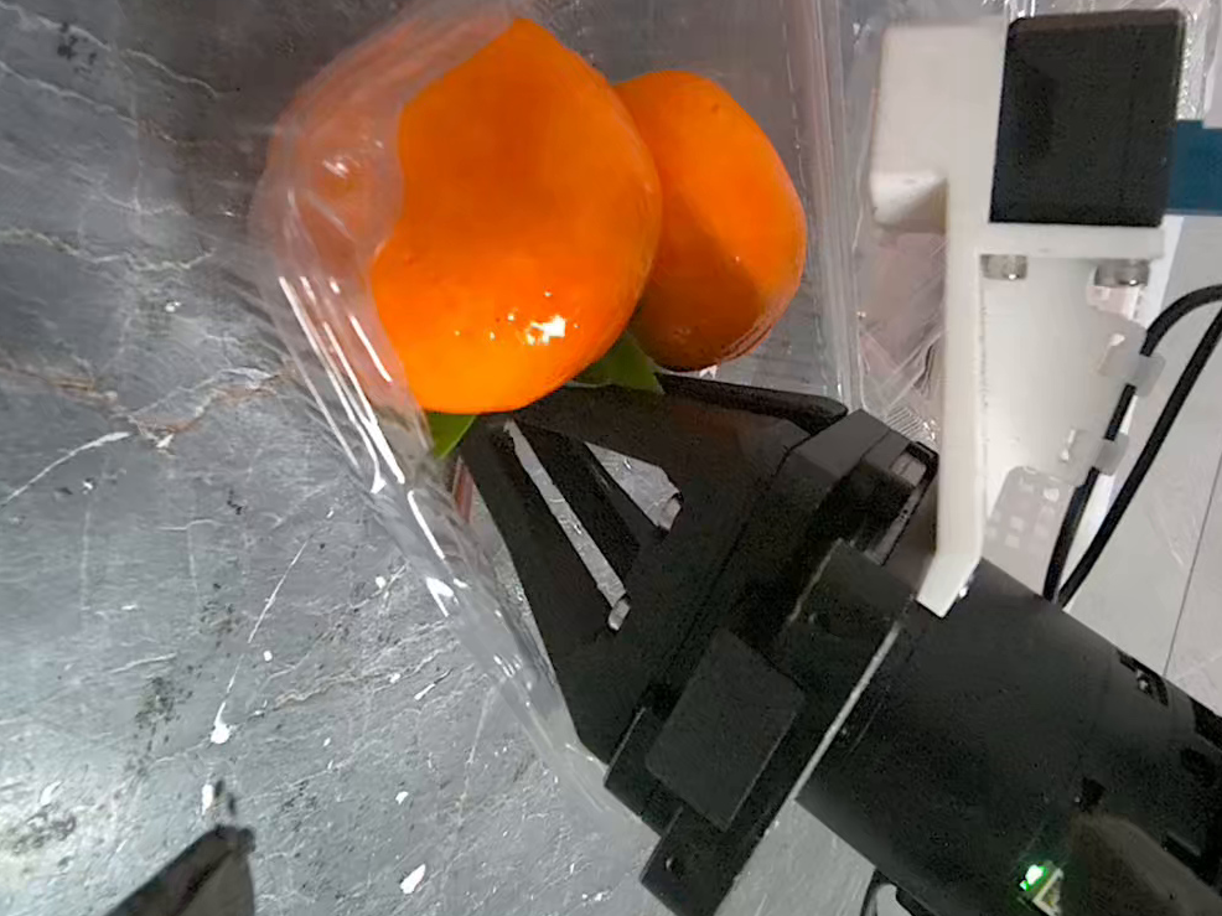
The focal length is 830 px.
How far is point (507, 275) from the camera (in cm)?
12.4
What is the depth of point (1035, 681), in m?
0.13
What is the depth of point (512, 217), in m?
0.12
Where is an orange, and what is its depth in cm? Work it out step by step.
Pixel: (518, 251)
Edge pixels: (380, 316), (637, 133)
Size in the image = √((637 − 380)² + (316 − 133)²) = 315 px
Actual size ≈ 4.8 cm
Depth = focal length × actual size ÷ size in the image = 830 × 4.8 ÷ 315 = 12.6 cm
